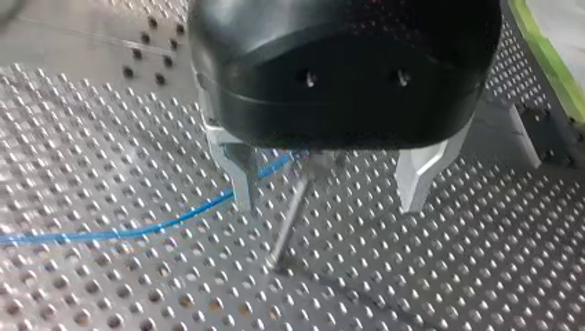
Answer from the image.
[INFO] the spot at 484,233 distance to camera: 39 cm
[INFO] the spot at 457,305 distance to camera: 33 cm
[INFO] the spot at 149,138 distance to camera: 37 cm
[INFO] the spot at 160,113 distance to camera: 39 cm
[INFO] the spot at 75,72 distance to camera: 39 cm
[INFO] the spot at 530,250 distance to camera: 39 cm
